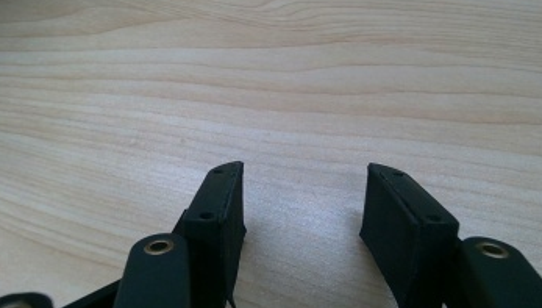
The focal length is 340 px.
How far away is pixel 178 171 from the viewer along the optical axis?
0.127 metres

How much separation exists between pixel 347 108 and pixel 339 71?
0.021 metres

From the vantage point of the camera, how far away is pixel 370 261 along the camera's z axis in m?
0.105

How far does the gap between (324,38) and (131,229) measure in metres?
0.119

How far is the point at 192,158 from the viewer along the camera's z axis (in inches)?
5.10

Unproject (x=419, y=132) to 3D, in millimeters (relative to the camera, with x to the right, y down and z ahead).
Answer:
(58, -8, 131)

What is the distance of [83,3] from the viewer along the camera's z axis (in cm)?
18.9

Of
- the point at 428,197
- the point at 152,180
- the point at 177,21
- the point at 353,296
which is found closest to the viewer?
the point at 428,197

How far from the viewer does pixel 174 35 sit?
170 mm

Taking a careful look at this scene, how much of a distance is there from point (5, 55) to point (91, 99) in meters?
0.061

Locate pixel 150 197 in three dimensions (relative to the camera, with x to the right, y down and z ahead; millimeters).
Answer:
(-43, 16, 121)

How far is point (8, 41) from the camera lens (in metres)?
0.175

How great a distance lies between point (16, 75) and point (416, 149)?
0.591 ft

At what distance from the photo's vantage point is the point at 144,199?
121 mm

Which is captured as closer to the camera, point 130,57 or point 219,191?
point 219,191

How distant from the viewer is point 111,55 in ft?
0.538

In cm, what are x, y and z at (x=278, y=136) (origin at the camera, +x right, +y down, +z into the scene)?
(0.3, -0.7, 13.3)

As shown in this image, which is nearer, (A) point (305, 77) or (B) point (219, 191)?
(B) point (219, 191)

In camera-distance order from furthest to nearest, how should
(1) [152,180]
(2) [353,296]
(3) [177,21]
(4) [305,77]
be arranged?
(3) [177,21] > (4) [305,77] > (1) [152,180] > (2) [353,296]

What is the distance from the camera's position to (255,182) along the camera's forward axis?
0.403 feet

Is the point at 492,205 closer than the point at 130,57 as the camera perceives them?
Yes

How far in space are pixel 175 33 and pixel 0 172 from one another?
0.316 ft

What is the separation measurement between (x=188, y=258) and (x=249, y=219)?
0.051 meters
